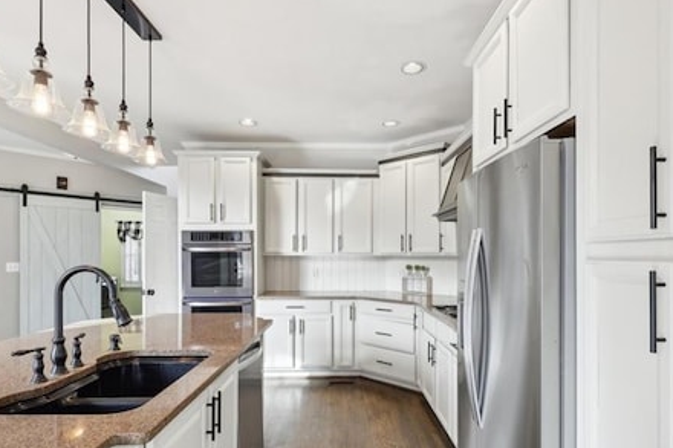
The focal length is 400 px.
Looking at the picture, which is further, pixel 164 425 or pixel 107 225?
pixel 107 225

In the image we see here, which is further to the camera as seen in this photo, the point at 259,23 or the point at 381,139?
the point at 381,139

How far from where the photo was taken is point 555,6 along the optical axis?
1.37 meters

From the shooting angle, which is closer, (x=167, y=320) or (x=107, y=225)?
(x=167, y=320)

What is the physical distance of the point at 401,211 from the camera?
416 cm

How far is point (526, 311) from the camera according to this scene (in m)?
1.29

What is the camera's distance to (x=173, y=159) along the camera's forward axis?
5.33 metres

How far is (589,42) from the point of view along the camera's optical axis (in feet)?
3.91

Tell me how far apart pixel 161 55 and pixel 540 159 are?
2389 mm

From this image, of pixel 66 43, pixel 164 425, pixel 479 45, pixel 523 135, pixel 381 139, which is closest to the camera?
pixel 164 425

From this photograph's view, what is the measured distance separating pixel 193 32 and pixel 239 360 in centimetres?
183

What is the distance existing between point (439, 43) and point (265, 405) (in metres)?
3.04

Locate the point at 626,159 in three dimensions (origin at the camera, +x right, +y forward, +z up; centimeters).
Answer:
(75, 102, 16)

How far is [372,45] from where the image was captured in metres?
2.48

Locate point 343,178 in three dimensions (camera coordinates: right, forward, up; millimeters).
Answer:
(85, 4477, 486)

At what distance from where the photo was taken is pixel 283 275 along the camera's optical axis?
4709 millimetres

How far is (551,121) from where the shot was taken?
1.37 metres

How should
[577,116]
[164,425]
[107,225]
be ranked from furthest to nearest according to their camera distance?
[107,225] → [577,116] → [164,425]

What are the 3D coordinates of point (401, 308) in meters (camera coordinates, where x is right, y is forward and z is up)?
(0.62, 3.67, -0.81)

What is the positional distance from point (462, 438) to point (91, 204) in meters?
5.54

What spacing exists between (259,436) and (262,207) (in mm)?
2641

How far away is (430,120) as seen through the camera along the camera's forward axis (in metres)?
3.76

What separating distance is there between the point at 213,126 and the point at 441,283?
280cm
